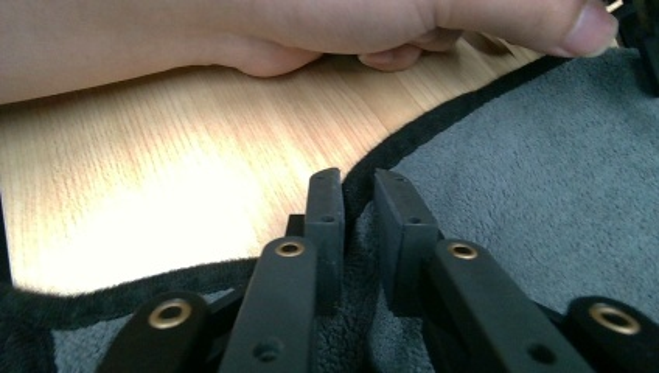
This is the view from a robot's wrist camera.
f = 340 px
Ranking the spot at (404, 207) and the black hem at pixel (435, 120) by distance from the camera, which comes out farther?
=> The black hem at pixel (435, 120).
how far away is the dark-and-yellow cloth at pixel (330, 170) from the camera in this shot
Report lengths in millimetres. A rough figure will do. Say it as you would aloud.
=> Not in this picture.
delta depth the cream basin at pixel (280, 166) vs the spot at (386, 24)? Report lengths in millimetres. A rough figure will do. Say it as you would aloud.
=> Not in this picture.
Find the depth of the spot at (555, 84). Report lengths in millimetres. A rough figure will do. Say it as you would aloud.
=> One hundred fifty-four millimetres.
